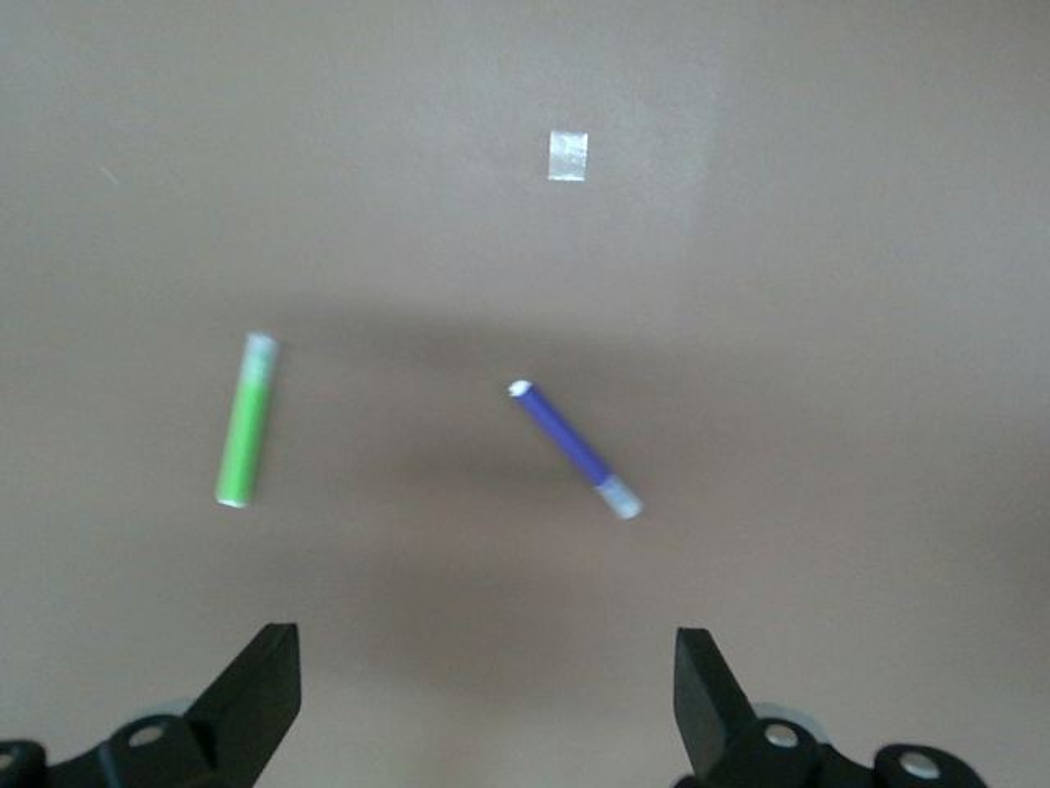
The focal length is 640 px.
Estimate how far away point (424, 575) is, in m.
0.49
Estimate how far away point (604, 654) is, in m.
0.51
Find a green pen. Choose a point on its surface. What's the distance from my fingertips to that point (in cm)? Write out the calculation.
Where the fingertips would meet: at (490, 641), depth ~ 16.4 cm
Green pen: at (235, 485), depth ~ 46.6 cm
Ahead = object depth - fingertip depth = 46.6 - 16.4 = 30.2 cm
Right of the fingertips ~ -20.7 cm
Down from the fingertips ~ 0.0 cm
Straight-line distance = sqrt(ahead**2 + right**2 + down**2) = sqrt(30.2**2 + (-20.7)**2 + 0.0**2) = 36.6 cm
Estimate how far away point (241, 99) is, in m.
0.41
